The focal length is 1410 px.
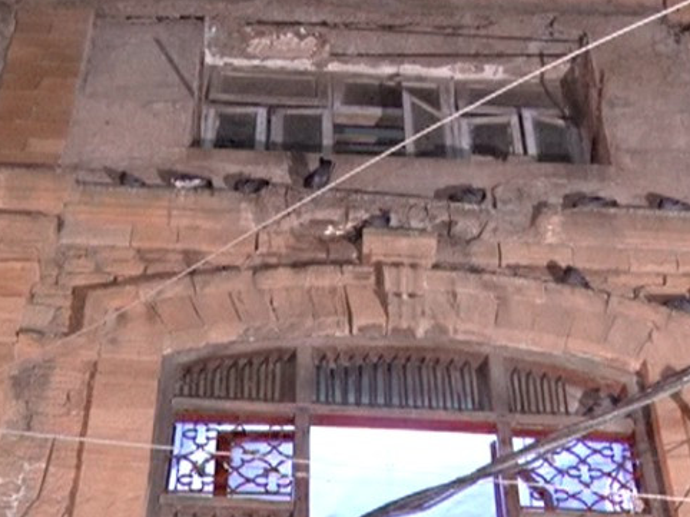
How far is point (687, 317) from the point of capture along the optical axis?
8.60m

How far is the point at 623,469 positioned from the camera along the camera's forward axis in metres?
7.97

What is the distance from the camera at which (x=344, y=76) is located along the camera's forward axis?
1123 cm

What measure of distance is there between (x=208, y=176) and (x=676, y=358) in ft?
11.0

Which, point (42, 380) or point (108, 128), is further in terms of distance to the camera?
point (108, 128)

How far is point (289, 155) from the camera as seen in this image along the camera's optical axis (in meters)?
9.94

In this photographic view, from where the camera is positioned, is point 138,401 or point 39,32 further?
point 39,32

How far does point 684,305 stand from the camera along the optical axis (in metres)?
8.66

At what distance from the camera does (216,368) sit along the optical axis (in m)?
8.39

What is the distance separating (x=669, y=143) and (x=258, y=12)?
342 cm

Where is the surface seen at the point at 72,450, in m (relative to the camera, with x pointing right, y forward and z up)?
(-1.47, 7.57, -1.03)

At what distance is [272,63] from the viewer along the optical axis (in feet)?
36.6

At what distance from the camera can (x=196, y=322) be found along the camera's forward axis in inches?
331

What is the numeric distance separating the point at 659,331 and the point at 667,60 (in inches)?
123

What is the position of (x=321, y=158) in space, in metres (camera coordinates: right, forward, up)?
(-0.16, 9.80, 0.70)

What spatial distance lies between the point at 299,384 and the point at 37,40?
4014 mm

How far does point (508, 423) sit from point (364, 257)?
1.47m

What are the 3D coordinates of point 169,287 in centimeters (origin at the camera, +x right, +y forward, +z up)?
(-107, 856, -17)

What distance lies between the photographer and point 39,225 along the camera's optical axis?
28.8 feet

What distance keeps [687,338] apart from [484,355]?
1.23 metres

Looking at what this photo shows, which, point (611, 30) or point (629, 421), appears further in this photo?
point (611, 30)
